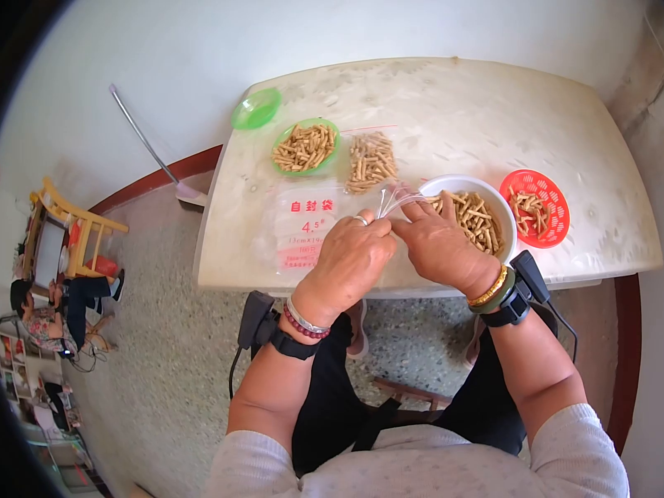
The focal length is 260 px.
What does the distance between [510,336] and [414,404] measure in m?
0.663

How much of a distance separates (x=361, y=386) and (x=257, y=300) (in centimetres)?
68.1

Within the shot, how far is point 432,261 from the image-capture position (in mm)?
273

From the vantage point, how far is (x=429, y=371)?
29.85 inches

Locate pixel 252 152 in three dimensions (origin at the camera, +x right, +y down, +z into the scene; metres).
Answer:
(-0.220, -0.259, 0.636)

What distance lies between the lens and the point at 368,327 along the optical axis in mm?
852

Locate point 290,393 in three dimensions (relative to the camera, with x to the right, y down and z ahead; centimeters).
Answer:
(-5.9, 18.5, 29.0)

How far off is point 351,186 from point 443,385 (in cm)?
72.0

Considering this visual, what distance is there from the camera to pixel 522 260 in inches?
9.76

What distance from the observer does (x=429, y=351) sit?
77.6cm

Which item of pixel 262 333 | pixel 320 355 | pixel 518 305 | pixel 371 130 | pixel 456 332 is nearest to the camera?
pixel 518 305

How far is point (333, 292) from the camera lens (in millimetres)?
274

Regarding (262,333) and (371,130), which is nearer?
(262,333)

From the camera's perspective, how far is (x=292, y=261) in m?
0.494

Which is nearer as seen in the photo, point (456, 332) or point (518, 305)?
point (518, 305)

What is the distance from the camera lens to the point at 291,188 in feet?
1.784

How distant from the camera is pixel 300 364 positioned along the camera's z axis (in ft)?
0.967

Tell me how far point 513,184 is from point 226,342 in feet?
3.801

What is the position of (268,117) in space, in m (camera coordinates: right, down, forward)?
(-0.194, -0.375, 0.652)

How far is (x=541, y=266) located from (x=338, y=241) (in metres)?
0.410

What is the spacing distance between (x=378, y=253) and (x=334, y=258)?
0.159ft

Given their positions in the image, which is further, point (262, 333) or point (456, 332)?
point (456, 332)

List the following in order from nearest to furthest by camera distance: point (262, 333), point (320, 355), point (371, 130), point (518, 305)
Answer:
point (518, 305), point (262, 333), point (320, 355), point (371, 130)
